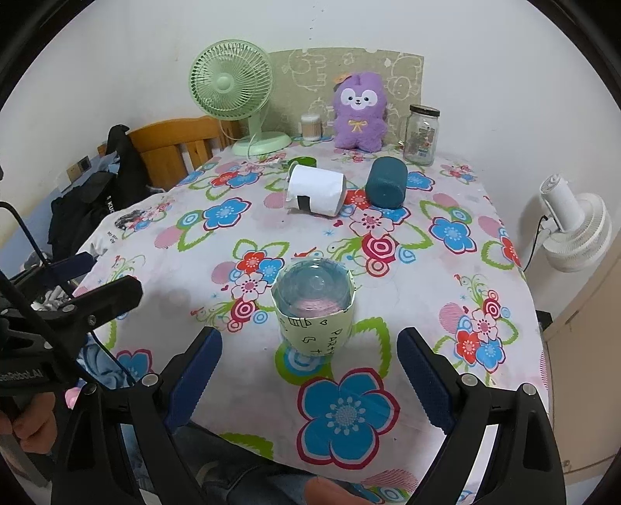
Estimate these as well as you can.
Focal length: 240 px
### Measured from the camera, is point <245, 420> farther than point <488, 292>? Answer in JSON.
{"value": false}

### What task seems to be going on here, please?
Handling cups on a table

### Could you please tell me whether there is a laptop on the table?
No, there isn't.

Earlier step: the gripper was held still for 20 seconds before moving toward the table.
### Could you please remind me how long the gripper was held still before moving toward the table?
The gripper was held still for 20 seconds.

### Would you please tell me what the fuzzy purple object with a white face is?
It is a plush toy.

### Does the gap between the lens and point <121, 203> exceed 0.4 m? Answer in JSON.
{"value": true}

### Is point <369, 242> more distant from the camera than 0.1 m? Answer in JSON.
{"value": true}

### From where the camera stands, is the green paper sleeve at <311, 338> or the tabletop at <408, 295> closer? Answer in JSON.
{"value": "green paper sleeve"}

